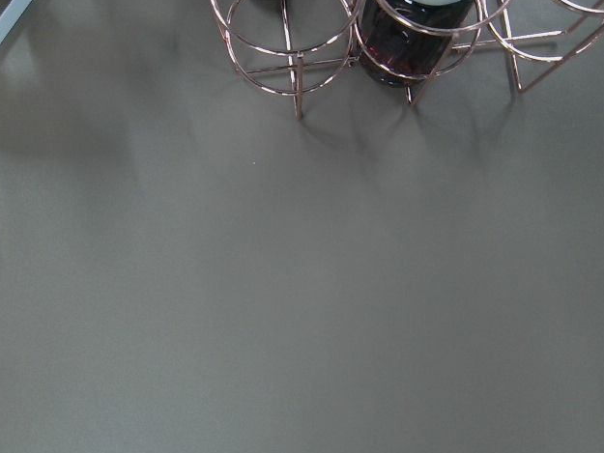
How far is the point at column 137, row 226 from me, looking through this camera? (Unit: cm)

36.0 cm

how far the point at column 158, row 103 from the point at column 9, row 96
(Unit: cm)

12.4 cm

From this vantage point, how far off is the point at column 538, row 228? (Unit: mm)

356 mm

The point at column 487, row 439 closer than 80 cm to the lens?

yes

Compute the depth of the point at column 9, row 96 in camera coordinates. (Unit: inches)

14.6 in

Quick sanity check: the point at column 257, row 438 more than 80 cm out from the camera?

no

